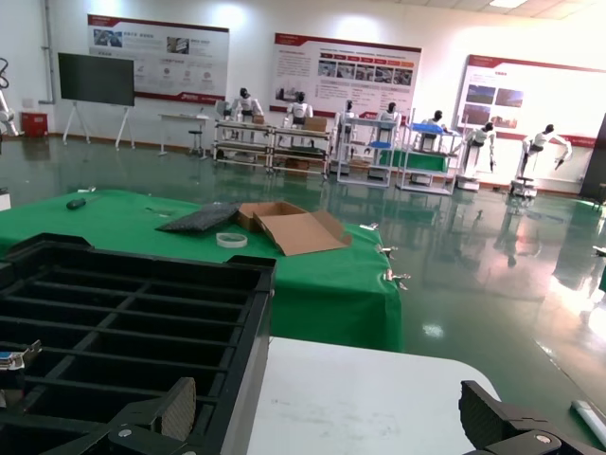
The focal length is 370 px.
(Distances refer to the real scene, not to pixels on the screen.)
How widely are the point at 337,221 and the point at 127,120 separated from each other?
721.2cm

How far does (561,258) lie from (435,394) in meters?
4.652

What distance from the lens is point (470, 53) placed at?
6.507m

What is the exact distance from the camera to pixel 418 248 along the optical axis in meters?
3.999

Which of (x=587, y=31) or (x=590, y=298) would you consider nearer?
(x=590, y=298)

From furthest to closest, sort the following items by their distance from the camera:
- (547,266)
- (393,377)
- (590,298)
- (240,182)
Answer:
1. (240,182)
2. (547,266)
3. (590,298)
4. (393,377)

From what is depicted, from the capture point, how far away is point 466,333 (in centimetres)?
251.0

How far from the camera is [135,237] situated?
1054 millimetres

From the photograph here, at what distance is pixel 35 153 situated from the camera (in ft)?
19.400

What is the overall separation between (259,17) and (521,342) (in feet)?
21.647

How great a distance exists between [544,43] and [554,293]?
207.08 inches

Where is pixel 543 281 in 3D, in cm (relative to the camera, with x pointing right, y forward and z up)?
(230.6, 356.0, -49.4)

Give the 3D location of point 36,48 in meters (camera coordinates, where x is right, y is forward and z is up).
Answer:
(-4.858, 6.636, 3.277)

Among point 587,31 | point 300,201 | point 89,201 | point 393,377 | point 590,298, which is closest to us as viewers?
point 393,377

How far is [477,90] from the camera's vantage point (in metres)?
6.576

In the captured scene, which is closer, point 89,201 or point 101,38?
point 89,201

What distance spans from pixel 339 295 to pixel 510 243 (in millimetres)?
4397

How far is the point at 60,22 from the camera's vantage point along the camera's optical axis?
266.19 inches

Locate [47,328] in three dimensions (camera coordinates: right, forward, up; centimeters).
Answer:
(-26.2, 37.3, -10.0)

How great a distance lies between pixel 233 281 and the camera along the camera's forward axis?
495 mm

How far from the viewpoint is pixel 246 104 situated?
6.765 m

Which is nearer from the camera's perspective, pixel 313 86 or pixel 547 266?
pixel 547 266

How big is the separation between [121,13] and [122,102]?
162.2 cm
